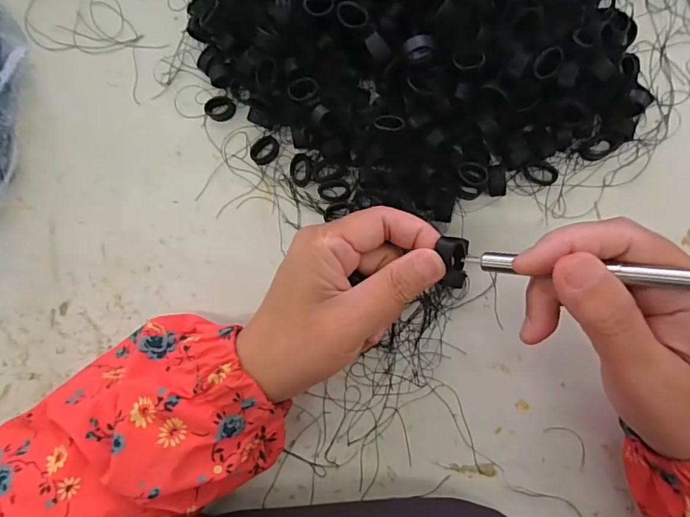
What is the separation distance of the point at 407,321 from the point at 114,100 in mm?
271

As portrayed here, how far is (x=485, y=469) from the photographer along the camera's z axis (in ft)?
0.941

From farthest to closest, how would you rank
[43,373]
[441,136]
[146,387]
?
[43,373] → [441,136] → [146,387]

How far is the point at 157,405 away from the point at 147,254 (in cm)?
13.7

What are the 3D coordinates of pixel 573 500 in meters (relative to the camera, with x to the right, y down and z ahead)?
(0.141, 0.149, 0.279)

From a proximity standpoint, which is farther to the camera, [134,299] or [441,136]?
[134,299]

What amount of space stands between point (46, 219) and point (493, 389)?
1.106 feet

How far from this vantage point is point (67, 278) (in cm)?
32.7

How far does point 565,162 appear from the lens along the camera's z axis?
302 mm

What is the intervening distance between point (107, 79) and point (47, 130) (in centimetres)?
6.1

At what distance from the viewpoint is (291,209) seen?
32.0cm

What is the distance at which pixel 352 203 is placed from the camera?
31.0cm

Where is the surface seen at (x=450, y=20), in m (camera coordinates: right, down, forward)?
(0.065, -0.146, 0.278)

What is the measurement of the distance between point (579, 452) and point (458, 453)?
7.4 centimetres

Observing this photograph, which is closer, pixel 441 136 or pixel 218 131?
pixel 441 136

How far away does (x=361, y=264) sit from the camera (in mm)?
245

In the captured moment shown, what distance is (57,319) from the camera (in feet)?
1.066

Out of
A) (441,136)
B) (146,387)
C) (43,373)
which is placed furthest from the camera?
(43,373)

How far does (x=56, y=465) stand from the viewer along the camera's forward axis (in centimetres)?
23.2

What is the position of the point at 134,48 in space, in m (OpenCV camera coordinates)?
(-0.159, -0.159, 0.343)

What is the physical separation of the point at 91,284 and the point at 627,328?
0.329m

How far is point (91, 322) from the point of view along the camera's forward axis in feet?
1.054

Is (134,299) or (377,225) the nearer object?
(377,225)
